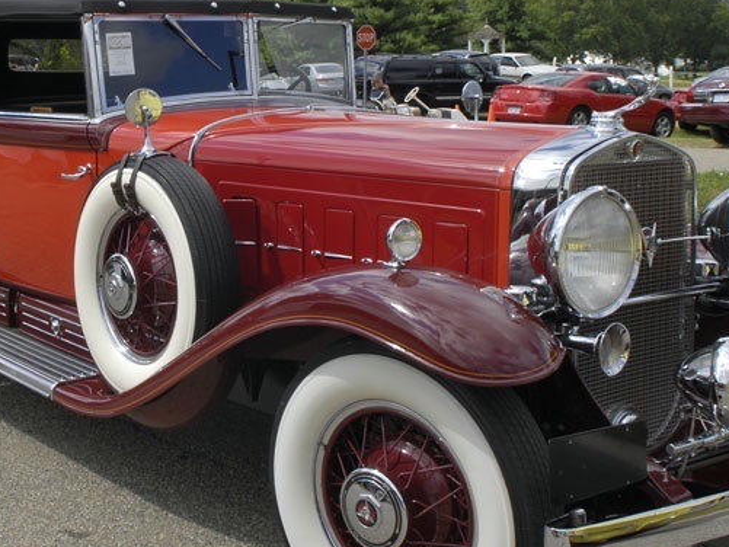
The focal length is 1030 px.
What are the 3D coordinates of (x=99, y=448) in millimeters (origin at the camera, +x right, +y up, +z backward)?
(-1054, -699, -4097)

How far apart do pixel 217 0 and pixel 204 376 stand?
1.93 metres

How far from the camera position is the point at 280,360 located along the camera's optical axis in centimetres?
326

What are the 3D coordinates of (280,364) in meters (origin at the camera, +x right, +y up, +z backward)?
(-0.27, -0.29, -3.34)

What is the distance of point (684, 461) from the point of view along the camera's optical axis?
119 inches

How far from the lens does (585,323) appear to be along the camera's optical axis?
292 centimetres

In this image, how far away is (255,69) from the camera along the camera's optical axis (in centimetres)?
441

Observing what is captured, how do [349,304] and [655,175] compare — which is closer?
[349,304]

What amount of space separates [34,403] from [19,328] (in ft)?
1.27

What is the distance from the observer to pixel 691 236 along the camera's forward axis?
3.41 meters

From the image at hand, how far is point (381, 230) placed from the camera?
10.6 feet

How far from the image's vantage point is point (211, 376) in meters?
3.08

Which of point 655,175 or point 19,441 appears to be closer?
point 655,175

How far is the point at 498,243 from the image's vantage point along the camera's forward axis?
117 inches

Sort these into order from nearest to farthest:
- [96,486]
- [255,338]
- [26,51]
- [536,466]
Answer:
[536,466] < [255,338] < [96,486] < [26,51]

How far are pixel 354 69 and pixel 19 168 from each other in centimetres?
168

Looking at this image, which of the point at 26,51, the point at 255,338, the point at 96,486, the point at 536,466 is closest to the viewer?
the point at 536,466

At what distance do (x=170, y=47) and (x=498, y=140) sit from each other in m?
1.63

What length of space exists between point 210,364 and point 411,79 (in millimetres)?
22797

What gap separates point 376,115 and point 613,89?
17.0 m

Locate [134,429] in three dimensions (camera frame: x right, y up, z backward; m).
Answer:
(-0.96, -0.66, -4.32)

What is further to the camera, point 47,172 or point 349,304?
point 47,172

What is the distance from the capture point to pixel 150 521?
3472 mm
